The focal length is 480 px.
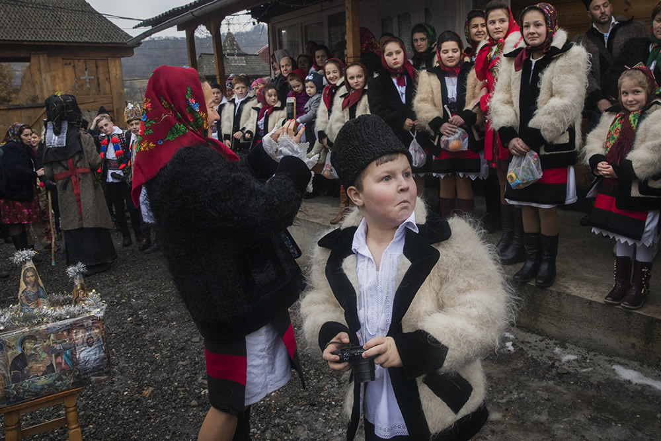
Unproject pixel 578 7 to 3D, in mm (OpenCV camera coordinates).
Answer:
(2942, -2523, 5730)

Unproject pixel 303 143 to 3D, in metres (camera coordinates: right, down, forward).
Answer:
(-0.13, -0.36, 2.25)

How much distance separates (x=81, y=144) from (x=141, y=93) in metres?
34.4

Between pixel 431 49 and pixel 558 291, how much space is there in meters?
3.18

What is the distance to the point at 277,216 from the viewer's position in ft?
5.98

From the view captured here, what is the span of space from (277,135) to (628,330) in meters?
2.65

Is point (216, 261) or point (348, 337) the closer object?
point (348, 337)

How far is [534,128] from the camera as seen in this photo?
11.2 ft

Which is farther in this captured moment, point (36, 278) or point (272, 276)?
point (36, 278)

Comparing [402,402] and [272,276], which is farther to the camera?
[272,276]

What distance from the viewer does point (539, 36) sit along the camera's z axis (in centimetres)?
340

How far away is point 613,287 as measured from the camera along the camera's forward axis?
3273 millimetres

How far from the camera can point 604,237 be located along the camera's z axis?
461 centimetres

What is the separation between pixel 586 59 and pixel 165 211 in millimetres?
3035

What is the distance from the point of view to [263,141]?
222 centimetres

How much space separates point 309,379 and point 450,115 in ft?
8.98

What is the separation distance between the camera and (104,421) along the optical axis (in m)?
3.14

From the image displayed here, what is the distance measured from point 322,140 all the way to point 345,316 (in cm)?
442

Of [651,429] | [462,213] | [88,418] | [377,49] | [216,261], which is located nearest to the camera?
[216,261]

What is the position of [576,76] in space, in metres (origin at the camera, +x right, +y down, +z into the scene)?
(1.68, -0.98, 3.30)

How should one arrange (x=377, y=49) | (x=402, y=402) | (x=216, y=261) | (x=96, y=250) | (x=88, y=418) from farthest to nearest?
(x=377, y=49) → (x=96, y=250) → (x=88, y=418) → (x=216, y=261) → (x=402, y=402)

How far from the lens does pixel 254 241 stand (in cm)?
197

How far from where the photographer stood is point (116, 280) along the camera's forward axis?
5.98 meters
